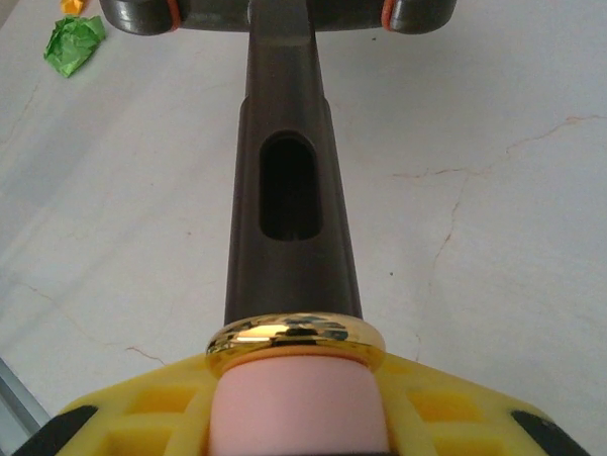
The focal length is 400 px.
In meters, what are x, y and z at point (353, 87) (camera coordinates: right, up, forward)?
(0.030, 0.084, 0.238)

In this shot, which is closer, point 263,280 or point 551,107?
point 263,280

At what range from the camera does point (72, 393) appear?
25.3cm

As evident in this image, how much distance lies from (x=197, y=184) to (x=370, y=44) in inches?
5.61

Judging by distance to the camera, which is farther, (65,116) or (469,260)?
(65,116)

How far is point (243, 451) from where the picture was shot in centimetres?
5.3

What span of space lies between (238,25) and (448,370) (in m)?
0.155

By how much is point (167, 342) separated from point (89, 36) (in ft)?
1.080

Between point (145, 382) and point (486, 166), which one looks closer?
point (145, 382)

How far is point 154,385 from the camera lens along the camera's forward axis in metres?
0.071

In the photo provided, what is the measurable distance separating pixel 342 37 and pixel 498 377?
21.3 cm

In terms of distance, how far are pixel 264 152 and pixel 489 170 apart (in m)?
0.142

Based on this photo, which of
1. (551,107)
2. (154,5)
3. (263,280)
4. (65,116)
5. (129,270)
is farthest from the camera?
(65,116)

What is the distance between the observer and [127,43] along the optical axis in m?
0.373

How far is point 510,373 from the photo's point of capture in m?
0.156

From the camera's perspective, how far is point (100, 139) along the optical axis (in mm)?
337

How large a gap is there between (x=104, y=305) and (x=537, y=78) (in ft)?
0.947

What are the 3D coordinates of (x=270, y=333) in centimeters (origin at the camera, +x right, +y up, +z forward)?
(-0.5, -1.6, 6.0)

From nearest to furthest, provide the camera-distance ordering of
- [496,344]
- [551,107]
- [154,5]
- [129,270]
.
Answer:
1. [154,5]
2. [496,344]
3. [551,107]
4. [129,270]

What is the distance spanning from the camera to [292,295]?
66mm

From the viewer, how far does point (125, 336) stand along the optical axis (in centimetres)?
24.9

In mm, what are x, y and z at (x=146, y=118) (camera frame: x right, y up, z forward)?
(-127, 88, 318)

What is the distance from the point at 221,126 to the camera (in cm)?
27.6
